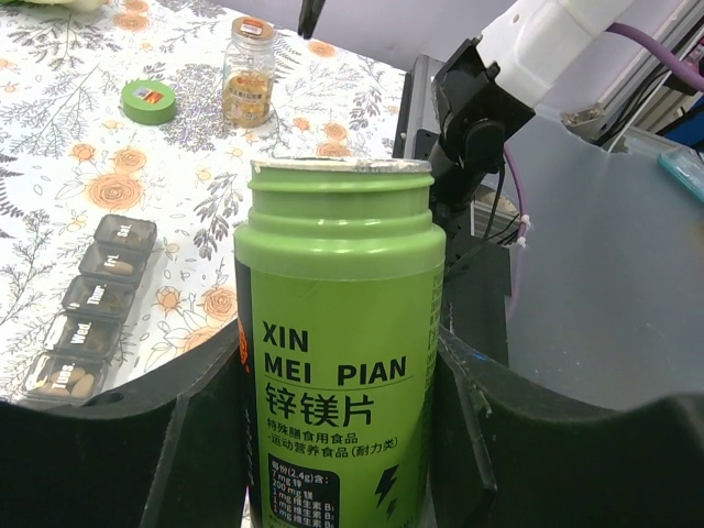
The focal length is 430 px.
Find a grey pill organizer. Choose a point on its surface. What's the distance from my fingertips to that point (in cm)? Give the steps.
Where the fingertips would meet: at (339, 320), depth ~ 14.9 cm
Grey pill organizer: at (67, 374), depth ~ 25.6 cm
Ahead = object depth - fingertip depth = 25.6 - 14.9 = 10.7 cm
Right of the fingertips ~ -16.4 cm
Down from the fingertips ~ 4.6 cm
Total distance = sqrt(ahead**2 + right**2 + down**2) = sqrt(10.7**2 + (-16.4)**2 + 4.6**2) = 20.1 cm
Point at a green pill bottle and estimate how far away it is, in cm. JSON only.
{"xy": [341, 244], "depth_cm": 8.1}
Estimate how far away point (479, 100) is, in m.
0.35
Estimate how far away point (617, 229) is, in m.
0.53
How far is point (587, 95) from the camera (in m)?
0.65
